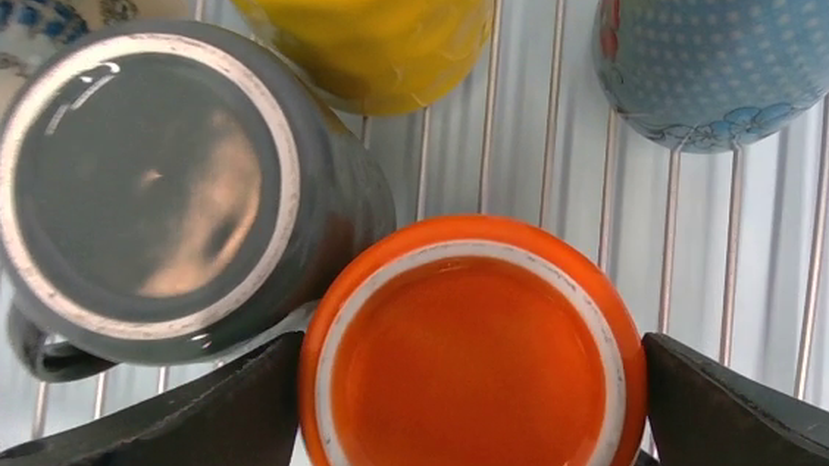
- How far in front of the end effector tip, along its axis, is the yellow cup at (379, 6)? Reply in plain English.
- 6.2 cm in the pointing direction.
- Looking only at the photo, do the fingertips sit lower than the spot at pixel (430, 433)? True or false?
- False.
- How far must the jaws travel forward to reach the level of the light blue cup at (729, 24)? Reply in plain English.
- Close to 5.5 cm.
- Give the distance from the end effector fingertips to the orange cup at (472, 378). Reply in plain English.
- Around 1.8 cm, I'd say.
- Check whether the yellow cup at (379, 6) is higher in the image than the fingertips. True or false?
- True.
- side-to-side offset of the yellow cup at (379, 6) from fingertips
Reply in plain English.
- It comes to 2.1 cm to the left.
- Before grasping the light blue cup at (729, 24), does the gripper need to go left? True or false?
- false
